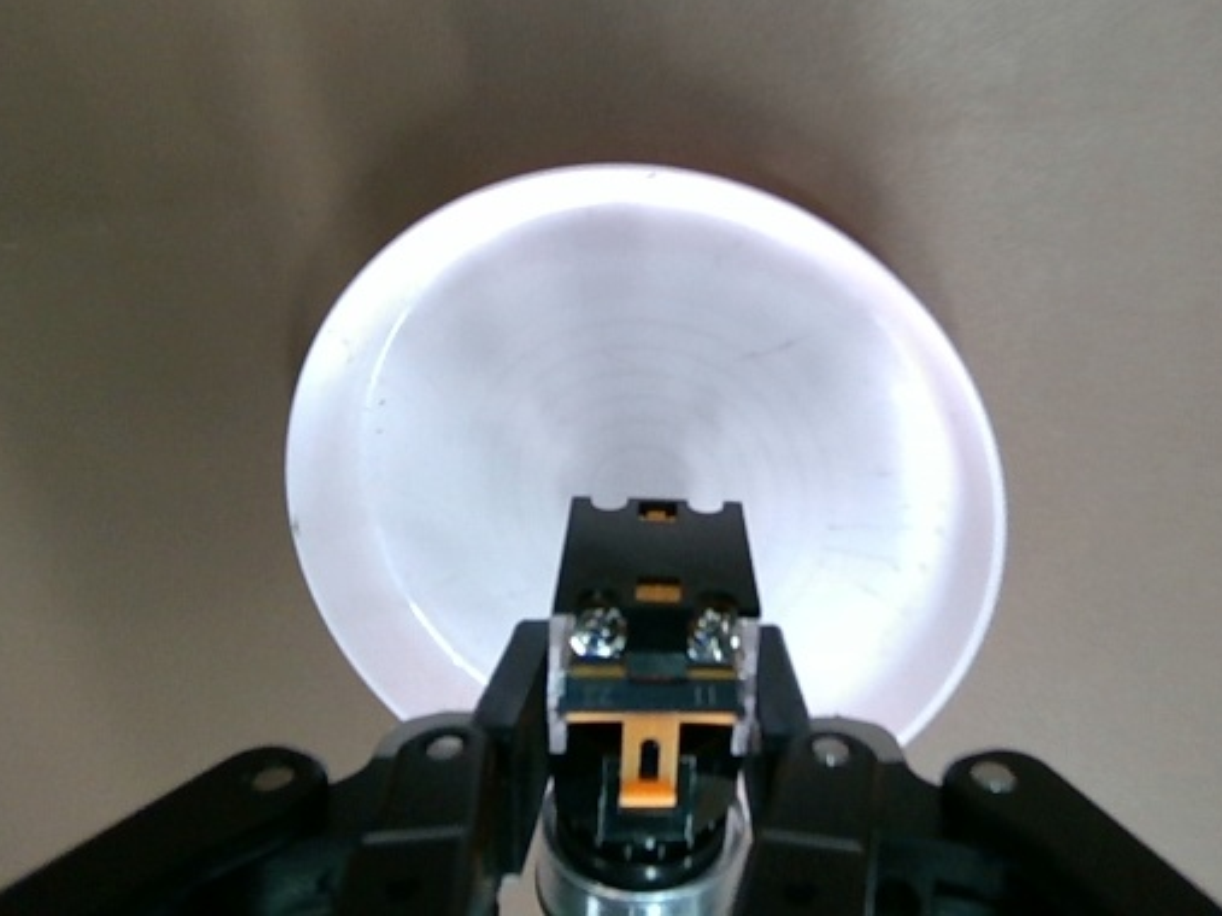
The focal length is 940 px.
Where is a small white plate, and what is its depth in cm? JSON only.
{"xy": [603, 331], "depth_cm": 24.3}
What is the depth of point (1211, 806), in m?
0.268
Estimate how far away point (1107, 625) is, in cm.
25.5
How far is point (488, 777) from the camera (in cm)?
11.3
